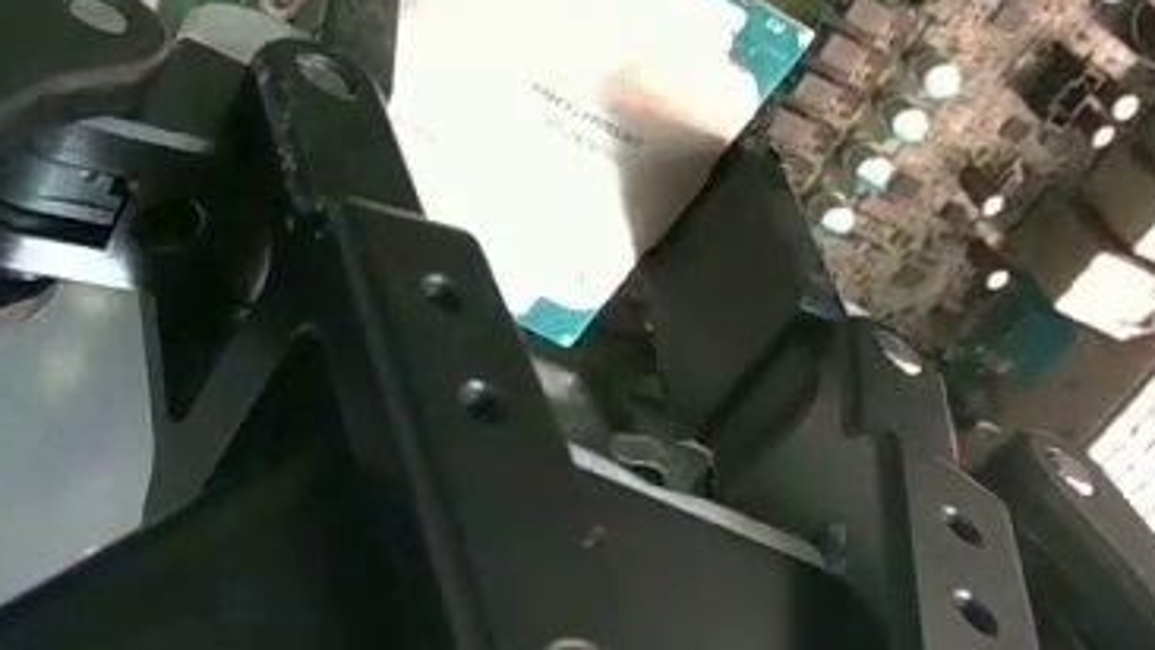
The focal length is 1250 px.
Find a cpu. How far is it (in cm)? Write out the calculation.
Pixel: (579, 93)
Edge pixels: (399, 17), (693, 195)
Size in pixels = √((693 − 399)² + (195 − 17)²) = 344 px
Real size ≈ 4.2 cm
Distance from the camera = focal length × real size ÷ size in pixels = 1250 × 4.2 ÷ 344 = 15.3 cm
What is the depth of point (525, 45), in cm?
14.2
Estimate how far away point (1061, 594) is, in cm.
10.6
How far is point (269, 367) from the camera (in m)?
0.09
